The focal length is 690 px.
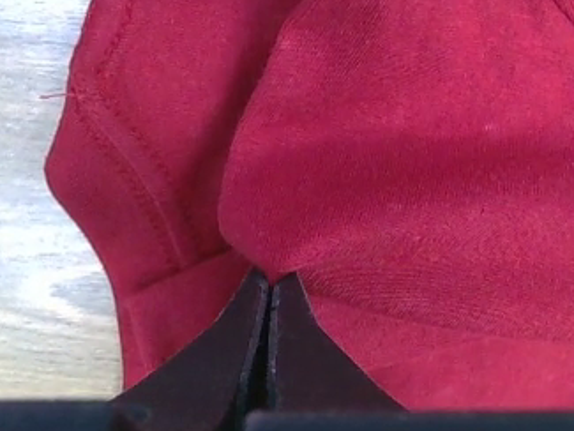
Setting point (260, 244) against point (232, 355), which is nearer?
point (232, 355)

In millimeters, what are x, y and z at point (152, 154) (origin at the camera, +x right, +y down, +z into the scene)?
(-32, -14, 163)

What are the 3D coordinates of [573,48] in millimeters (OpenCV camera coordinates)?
(70, -41, 165)

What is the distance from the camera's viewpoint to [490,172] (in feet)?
0.549

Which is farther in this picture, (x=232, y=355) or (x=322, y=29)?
(x=322, y=29)

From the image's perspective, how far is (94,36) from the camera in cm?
15.4

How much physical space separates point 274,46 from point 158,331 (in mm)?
74

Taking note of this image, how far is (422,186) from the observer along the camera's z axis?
0.537 feet

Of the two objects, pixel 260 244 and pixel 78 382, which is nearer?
pixel 260 244

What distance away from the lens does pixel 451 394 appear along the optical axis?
0.629ft

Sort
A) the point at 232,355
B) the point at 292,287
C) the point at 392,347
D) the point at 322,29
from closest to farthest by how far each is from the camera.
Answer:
the point at 232,355 → the point at 292,287 → the point at 322,29 → the point at 392,347

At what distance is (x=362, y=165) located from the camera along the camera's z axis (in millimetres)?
161

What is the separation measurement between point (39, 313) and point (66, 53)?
0.220 ft

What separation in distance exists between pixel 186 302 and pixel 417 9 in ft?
0.286

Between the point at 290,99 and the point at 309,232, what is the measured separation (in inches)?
1.19

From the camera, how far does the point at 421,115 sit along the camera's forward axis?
161mm

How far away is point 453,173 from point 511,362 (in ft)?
0.202

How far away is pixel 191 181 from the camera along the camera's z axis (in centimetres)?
16.7

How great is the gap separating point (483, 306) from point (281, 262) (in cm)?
5.6

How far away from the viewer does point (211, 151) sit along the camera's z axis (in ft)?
0.540

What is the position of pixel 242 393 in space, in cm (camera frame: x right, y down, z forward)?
(-0.5, 2.1, 8.4)

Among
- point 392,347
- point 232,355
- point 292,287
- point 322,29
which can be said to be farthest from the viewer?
point 392,347

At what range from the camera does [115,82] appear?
0.157 m
